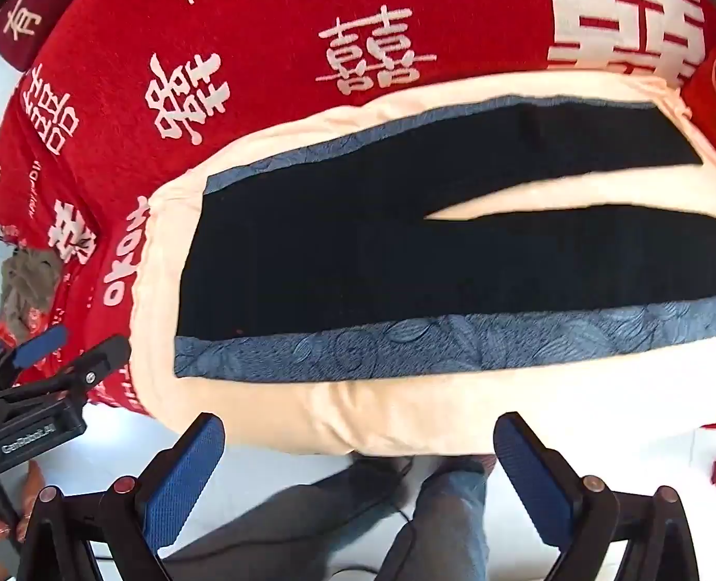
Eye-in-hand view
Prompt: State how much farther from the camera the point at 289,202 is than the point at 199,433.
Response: roughly 28.5 centimetres

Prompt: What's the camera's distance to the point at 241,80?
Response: roughly 42.9 centimetres

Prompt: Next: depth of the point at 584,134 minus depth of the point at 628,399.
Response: roughly 6.0 centimetres

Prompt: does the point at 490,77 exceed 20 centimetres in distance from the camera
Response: yes

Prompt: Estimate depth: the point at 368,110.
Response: roughly 40.7 centimetres

